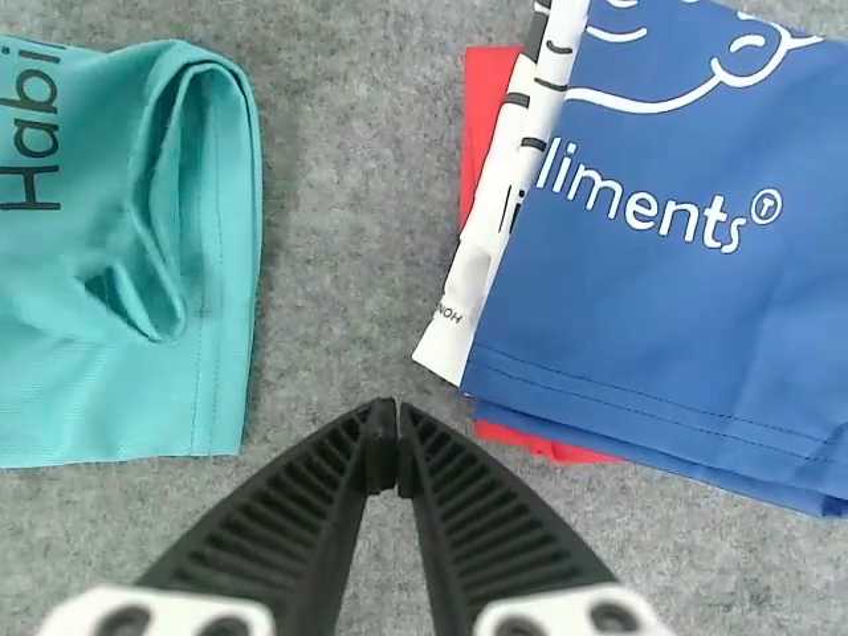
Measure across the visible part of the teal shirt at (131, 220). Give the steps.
Physical span ≈ 14.7 cm
Endpoints: (131, 47), (131, 457)
Span in the image = 457 - 47 = 410 px
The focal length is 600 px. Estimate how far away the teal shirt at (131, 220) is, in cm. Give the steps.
Depth = focal length · physical span / span in the image = 600 · 14.7 / 410 = 21.5 cm
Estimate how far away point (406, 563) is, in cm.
25.7
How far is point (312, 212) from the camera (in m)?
0.249
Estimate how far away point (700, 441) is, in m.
0.199
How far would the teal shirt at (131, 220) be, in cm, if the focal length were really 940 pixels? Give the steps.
Depth = focal length · physical span / span in the image = 940 · 14.7 / 410 = 33.7 cm
